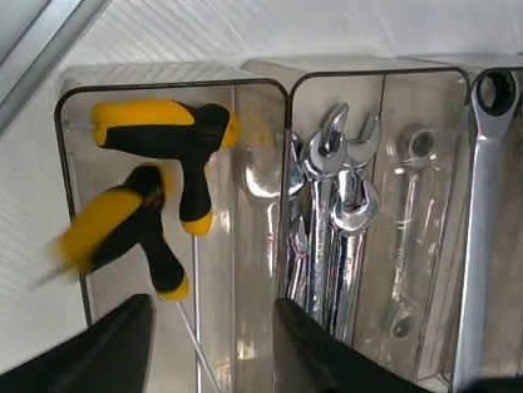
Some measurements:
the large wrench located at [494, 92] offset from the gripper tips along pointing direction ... 146 millimetres.
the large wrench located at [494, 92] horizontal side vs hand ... Right.
